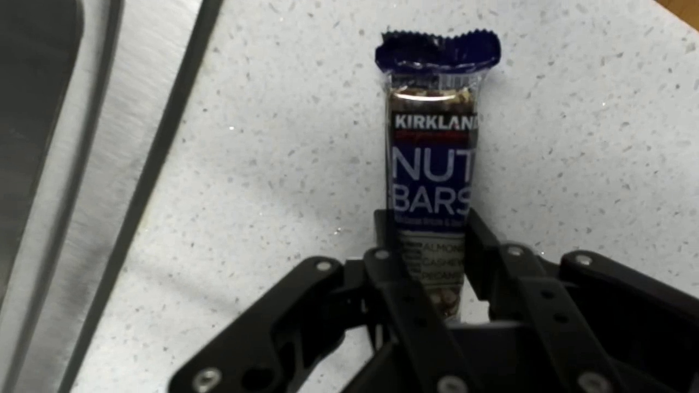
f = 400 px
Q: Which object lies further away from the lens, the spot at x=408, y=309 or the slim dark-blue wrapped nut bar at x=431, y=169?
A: The slim dark-blue wrapped nut bar at x=431, y=169
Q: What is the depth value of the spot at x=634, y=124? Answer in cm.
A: 16.3 centimeters
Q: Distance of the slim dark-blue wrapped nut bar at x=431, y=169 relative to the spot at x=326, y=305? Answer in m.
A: 0.062 meters
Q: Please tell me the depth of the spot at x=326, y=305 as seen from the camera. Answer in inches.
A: 4.6 inches
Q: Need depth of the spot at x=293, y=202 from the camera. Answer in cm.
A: 18.3 centimeters
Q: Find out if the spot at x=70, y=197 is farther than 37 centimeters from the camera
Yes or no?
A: No
